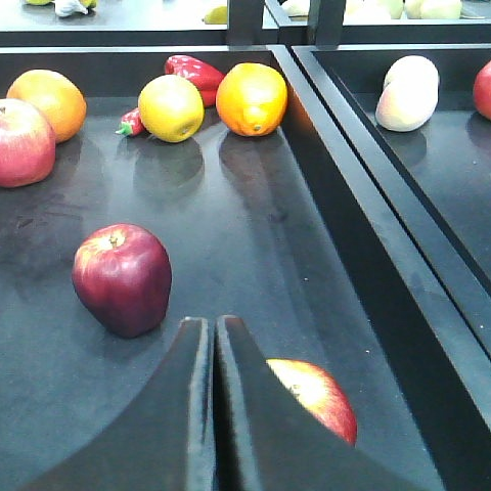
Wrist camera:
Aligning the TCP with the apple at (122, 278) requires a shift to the left.
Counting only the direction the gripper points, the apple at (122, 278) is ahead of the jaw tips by 22.0cm.
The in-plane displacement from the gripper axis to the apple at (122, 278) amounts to 6.0cm to the left and 9.0cm down.
